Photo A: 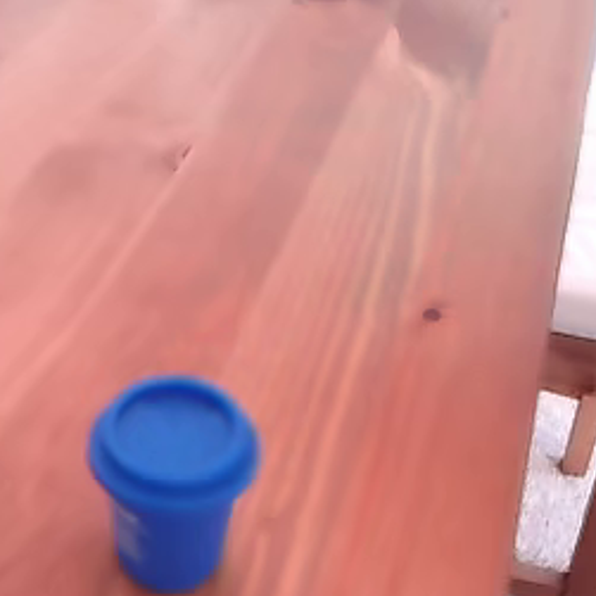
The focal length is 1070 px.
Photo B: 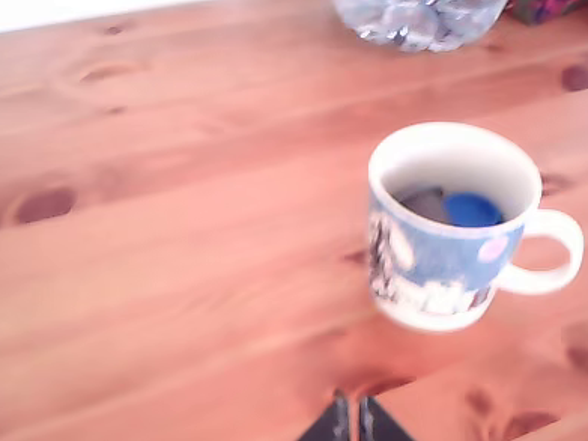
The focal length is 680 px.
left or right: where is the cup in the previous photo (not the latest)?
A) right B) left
B)

